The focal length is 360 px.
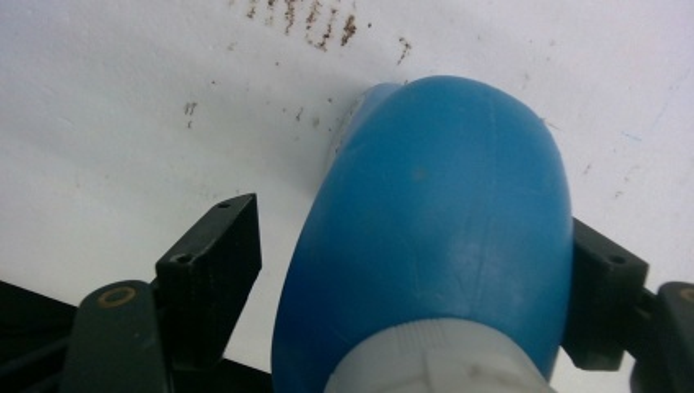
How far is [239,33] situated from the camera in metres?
0.200

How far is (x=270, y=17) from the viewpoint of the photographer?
197 mm

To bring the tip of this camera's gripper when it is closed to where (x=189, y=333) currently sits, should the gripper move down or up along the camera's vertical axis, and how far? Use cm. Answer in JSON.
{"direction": "down", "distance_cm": 2.1}

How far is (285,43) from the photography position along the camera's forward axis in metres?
0.201

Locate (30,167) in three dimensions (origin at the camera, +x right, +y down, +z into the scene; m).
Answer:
(-0.198, -0.018, 0.221)

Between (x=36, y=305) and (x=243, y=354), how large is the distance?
165 millimetres

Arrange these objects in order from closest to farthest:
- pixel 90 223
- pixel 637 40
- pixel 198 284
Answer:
pixel 198 284, pixel 637 40, pixel 90 223

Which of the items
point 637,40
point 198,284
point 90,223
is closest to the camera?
point 198,284

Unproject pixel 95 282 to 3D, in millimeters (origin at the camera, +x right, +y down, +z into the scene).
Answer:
(-173, 60, 244)

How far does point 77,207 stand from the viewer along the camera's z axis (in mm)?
228

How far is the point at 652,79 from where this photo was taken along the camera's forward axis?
0.674 ft

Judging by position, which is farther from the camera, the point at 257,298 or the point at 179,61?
the point at 257,298

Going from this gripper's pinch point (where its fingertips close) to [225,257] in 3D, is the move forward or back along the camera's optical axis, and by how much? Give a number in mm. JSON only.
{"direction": "back", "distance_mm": 32}

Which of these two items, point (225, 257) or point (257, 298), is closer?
point (225, 257)

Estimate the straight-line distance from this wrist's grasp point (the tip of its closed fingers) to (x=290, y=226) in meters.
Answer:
0.128

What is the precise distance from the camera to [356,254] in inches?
2.39

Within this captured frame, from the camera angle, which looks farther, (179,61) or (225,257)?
(179,61)

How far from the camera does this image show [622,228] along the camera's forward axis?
0.755 feet

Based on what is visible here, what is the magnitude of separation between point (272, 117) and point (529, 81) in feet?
0.499

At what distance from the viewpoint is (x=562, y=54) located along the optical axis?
0.202m

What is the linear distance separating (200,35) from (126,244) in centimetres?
14.3

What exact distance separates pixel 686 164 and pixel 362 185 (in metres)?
0.265

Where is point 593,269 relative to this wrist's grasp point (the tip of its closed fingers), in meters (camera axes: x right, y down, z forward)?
(0.042, 0.009, -0.039)

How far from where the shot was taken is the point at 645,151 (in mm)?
217

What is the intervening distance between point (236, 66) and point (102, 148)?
0.099m

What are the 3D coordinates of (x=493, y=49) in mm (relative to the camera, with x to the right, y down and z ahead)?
(84, -83, 202)

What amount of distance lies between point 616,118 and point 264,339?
27.0cm
